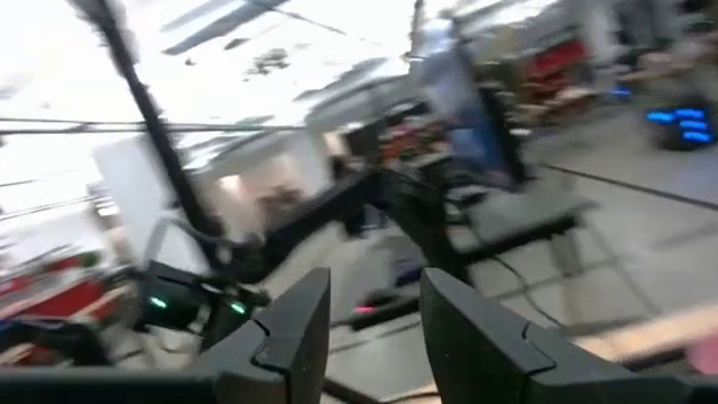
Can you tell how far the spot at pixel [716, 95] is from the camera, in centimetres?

451.7 centimetres.

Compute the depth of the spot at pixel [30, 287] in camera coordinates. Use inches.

152.1 inches.

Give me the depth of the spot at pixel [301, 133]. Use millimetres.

5289 millimetres.

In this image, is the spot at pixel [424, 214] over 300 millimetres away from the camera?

Yep.

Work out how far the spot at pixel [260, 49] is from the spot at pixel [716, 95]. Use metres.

4.783 metres.

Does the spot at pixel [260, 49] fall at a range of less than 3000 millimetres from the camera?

Nope.

